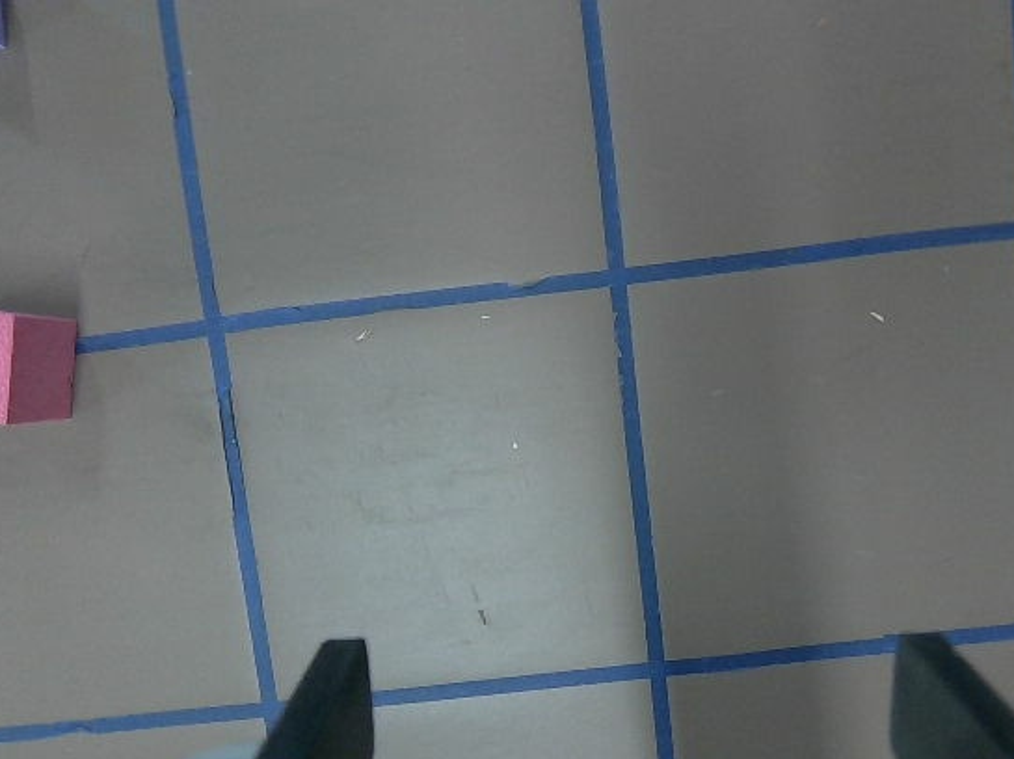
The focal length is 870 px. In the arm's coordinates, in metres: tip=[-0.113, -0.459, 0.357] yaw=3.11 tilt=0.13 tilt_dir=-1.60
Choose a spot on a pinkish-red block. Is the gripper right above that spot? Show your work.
Pinkish-red block: pixel (13, 369)
Going straight down, the gripper lands at: (601, 458)
Error right in the picture ≈ -0.314 m
Error up in the picture ≈ 0.057 m
Picture right, in the arm's axes = (cos(yaw), sin(yaw)) = (cos(3.11), sin(3.11)) = (-1.000, 0.032)
Picture up, in the arm's axes = (-sin(yaw), cos(yaw)) = (-0.032, -1.000)
Move = error right × picture right + error up × picture up = -0.314 × (-1.000, 0.032) + 0.057 × (-0.032, -1.000) = (0.312, -0.067) m
Target = tip + move = (-0.113, -0.459) + (0.312, -0.067) = (0.199, -0.526) m
Length of the move = √(0.312² + (-0.067)²) = 0.319 m
Lined up (within 0.02 m)? 0.319 ≥ 0.02, so no
